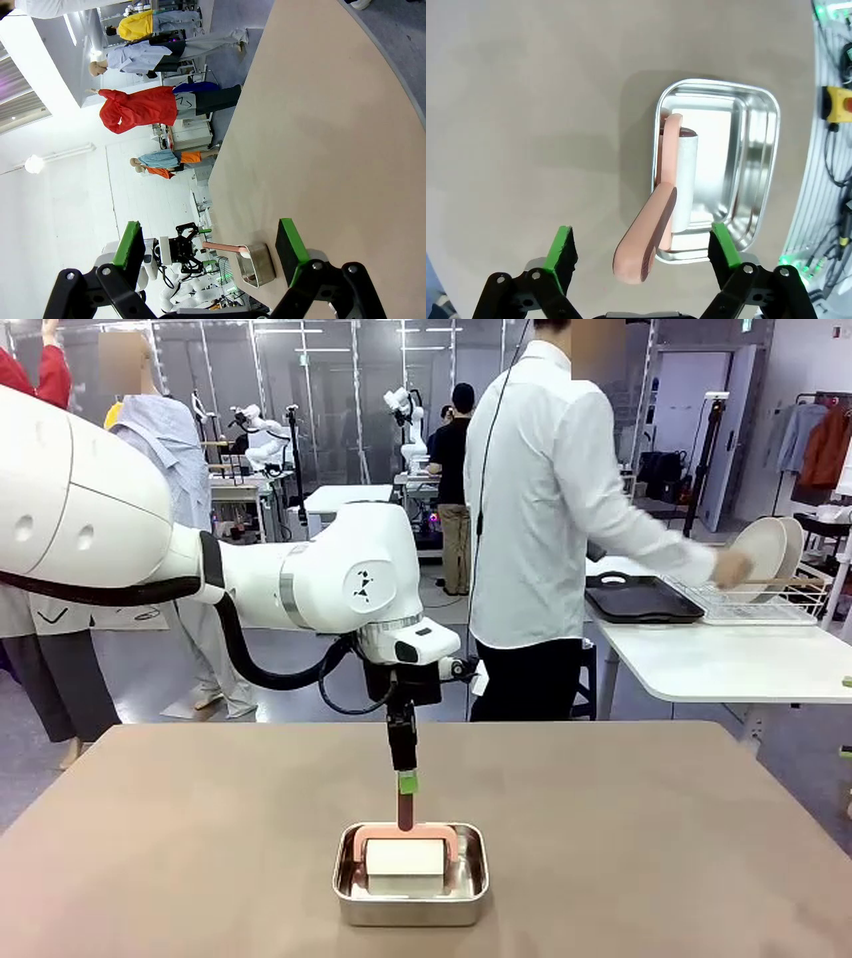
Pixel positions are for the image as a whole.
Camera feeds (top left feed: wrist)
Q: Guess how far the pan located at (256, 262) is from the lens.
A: About 57.6 cm.
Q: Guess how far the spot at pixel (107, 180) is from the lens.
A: About 464.0 cm.
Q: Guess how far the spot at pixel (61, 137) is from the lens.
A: About 403.1 cm.
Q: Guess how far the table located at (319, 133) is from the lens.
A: About 31.9 cm.
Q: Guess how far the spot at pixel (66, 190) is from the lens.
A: About 431.7 cm.
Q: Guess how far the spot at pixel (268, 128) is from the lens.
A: About 47.4 cm.
